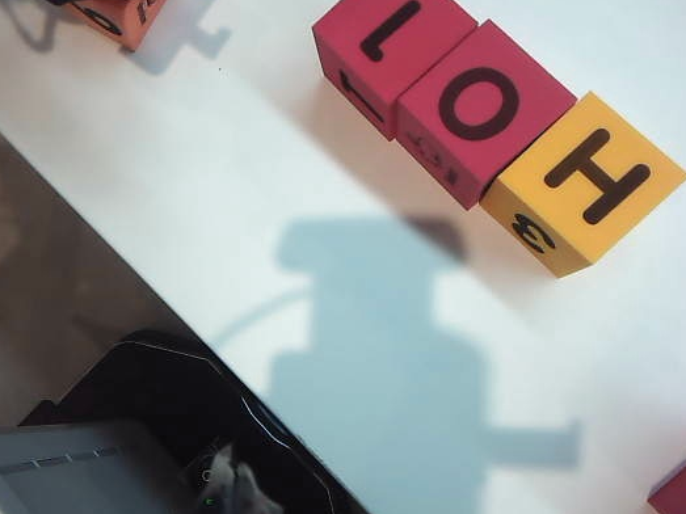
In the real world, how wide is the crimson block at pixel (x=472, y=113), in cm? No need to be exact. ~7 centimetres.
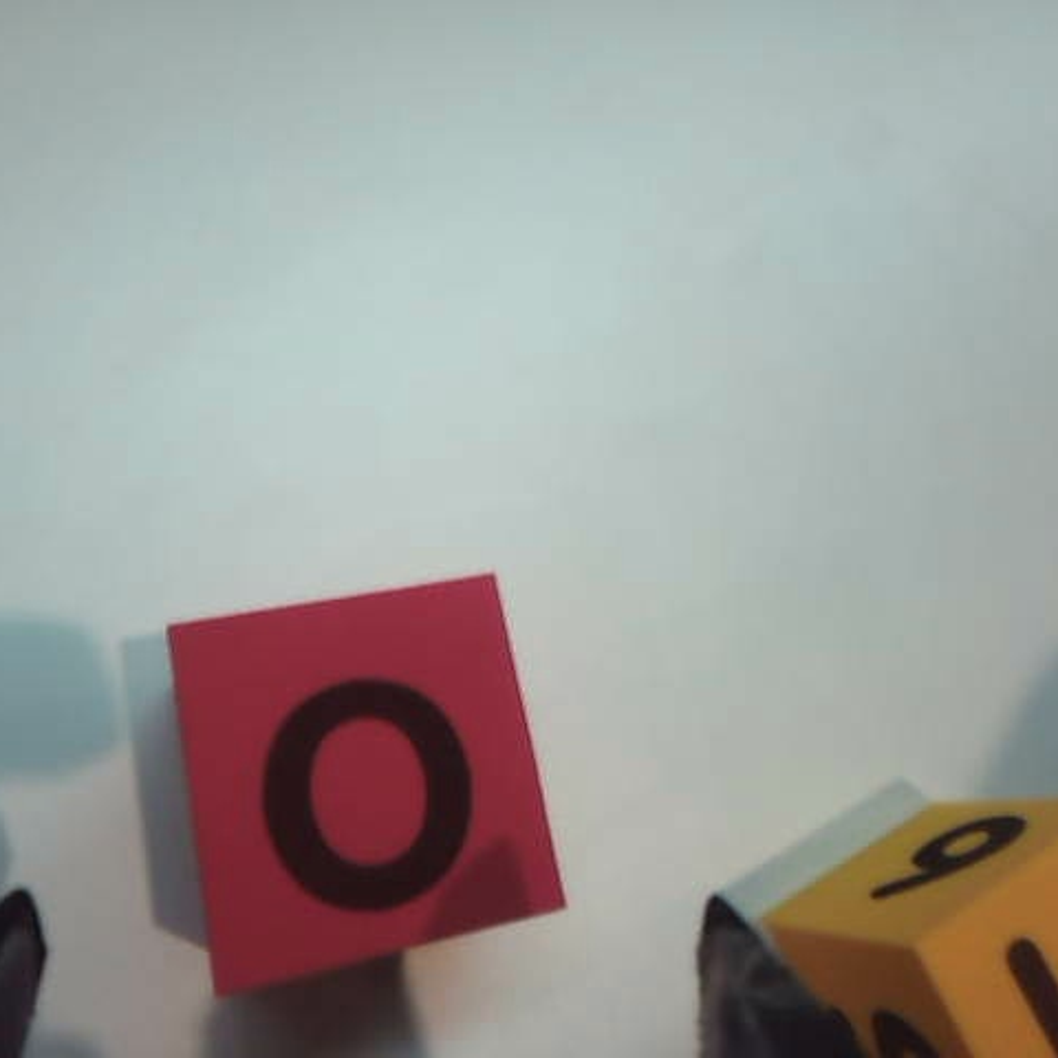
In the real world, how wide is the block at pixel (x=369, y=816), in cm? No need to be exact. ~5 centimetres.
